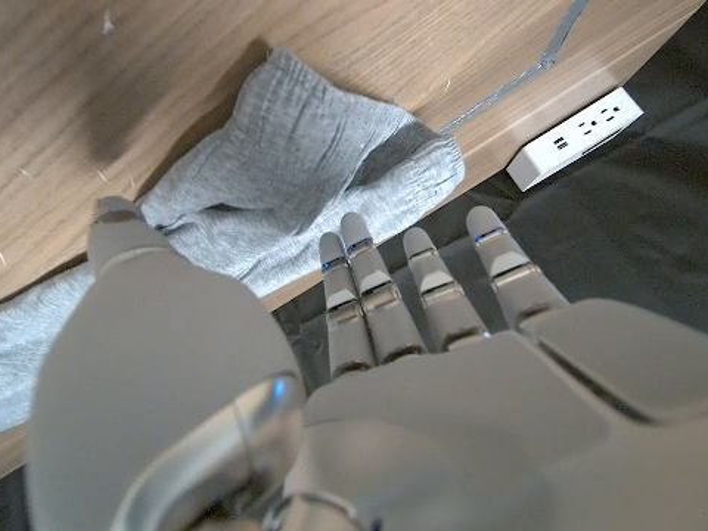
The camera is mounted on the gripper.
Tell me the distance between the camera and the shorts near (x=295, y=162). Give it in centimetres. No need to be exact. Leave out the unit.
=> 14
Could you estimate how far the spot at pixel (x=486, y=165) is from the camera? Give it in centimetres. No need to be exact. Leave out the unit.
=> 50
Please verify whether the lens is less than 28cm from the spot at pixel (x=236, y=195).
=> yes
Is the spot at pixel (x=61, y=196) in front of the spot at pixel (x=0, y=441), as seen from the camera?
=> yes
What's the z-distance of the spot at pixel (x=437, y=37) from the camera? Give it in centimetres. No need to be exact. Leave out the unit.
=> 20
